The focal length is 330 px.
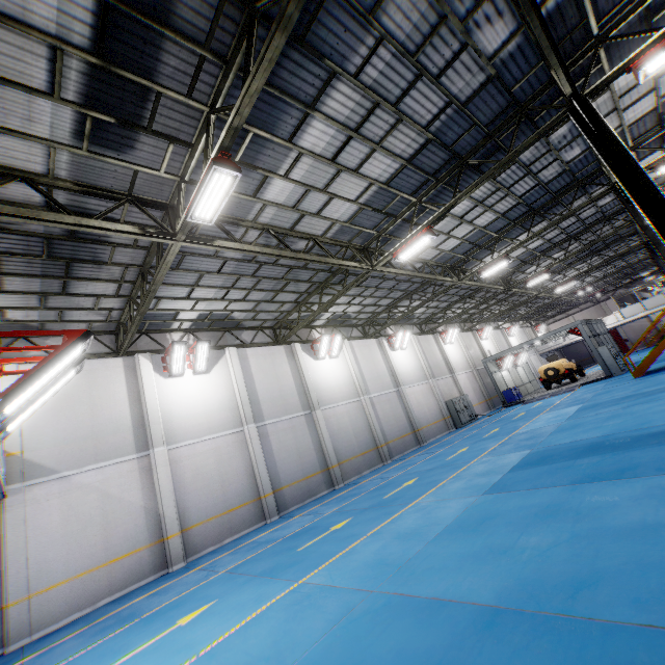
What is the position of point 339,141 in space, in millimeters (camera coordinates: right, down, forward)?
(174, -4906, 8555)

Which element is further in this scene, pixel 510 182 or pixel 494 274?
pixel 494 274

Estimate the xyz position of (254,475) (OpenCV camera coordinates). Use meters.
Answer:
(-3.44, 6.26, 14.57)

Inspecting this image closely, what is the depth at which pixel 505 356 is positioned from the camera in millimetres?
30594

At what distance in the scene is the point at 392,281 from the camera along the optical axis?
725 inches

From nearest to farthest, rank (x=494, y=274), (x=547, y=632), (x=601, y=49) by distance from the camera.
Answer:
(x=547, y=632) < (x=601, y=49) < (x=494, y=274)

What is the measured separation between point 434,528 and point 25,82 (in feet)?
35.8

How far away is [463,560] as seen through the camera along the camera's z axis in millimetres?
5121

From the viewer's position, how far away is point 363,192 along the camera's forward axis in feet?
35.0

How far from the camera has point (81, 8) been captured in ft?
16.0

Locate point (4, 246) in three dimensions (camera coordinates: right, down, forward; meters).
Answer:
(-8.09, -2.11, 8.20)

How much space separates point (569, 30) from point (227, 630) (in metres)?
14.3

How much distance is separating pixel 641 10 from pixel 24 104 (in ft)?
43.8

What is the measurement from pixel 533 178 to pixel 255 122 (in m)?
11.3

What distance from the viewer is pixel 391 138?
29.6 ft

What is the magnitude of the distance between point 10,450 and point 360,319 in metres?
17.7

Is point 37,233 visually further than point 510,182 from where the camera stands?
No

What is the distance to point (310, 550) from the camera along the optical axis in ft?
27.3

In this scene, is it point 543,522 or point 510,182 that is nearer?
point 543,522

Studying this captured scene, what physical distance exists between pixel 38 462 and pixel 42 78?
1074cm

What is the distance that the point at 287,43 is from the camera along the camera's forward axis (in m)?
6.12

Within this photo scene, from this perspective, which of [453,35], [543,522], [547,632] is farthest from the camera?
[453,35]

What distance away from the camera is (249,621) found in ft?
18.3
